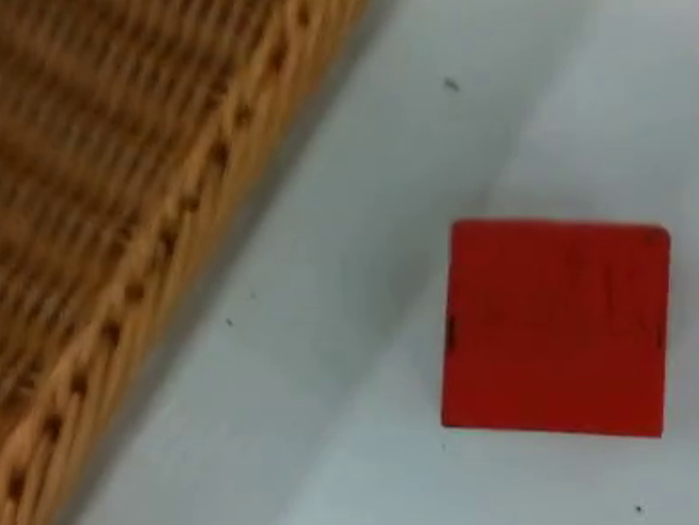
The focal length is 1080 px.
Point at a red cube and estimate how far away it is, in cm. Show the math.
Pixel: (555, 304)
Edge pixels: (446, 321), (665, 332)
Span in the image = √((665 - 446)² + (332 - 321)²) = 219 px
Physical span ≈ 4.8 cm
Depth = focal length × physical span / span in the image = 1080 × 4.8 / 219 = 23.7 cm
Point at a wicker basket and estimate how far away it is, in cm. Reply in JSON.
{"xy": [40, 90], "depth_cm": 30.1}
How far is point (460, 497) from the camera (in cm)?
29.0
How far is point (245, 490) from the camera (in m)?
0.297
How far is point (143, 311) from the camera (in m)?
0.239
